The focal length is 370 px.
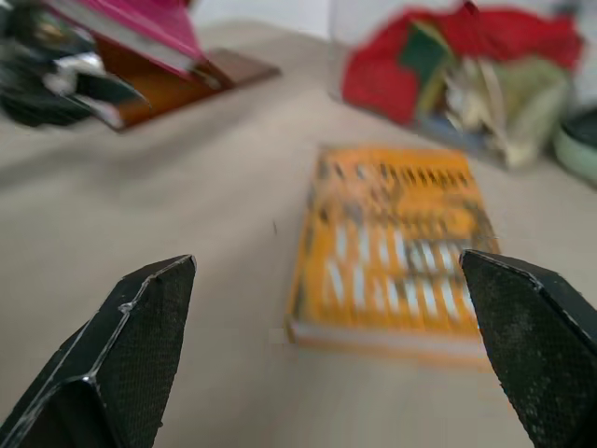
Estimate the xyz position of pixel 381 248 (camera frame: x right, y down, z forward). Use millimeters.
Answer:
(69, 20, 287)

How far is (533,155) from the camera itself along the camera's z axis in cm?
39.6

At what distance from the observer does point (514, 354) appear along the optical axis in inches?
3.01

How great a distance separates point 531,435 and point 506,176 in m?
0.394

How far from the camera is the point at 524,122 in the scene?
377 mm

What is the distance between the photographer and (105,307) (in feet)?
0.224

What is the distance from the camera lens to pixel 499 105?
1.282 ft

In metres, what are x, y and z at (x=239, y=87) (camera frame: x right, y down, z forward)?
(-0.086, -0.212, 0.569)

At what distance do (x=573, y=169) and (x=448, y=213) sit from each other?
0.194 meters

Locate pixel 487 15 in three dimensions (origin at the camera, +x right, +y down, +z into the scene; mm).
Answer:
(193, -207, 360)

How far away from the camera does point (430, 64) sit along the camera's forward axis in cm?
41.6

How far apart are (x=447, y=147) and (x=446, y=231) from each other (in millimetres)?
188

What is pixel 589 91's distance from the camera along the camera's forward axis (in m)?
0.394

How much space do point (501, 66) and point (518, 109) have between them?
1.89 inches

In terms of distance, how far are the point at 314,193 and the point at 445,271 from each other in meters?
0.134

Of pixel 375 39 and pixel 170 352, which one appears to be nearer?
pixel 170 352

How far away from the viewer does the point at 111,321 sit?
6.5 cm

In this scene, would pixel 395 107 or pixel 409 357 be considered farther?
pixel 395 107

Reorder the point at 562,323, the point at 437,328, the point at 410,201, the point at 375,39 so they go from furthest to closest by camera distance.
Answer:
1. the point at 375,39
2. the point at 410,201
3. the point at 437,328
4. the point at 562,323

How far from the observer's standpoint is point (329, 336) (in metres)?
0.251

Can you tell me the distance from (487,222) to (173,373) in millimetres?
297

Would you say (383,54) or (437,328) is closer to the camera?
(437,328)

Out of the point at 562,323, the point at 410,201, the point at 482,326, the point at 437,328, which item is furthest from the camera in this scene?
the point at 410,201
